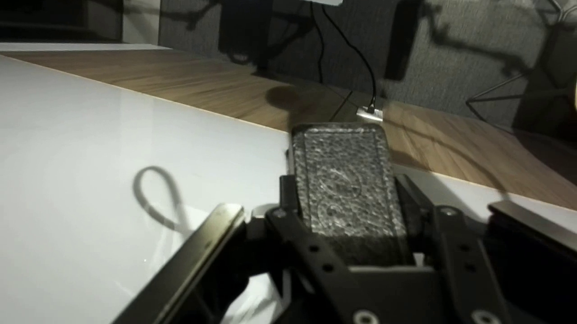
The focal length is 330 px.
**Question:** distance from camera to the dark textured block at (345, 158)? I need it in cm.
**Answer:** about 16.3 centimetres

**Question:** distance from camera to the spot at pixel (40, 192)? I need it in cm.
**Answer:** about 36.0 centimetres

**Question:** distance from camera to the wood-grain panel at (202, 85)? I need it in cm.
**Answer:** about 98.7 centimetres

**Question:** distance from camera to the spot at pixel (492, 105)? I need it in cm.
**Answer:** about 140.9 centimetres

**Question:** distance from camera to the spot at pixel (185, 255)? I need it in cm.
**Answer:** about 9.8 centimetres

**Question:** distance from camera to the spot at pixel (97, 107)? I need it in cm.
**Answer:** about 64.4 centimetres

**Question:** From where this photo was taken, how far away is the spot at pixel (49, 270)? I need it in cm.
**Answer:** about 26.8 centimetres

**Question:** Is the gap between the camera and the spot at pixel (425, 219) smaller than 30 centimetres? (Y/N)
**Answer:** Y

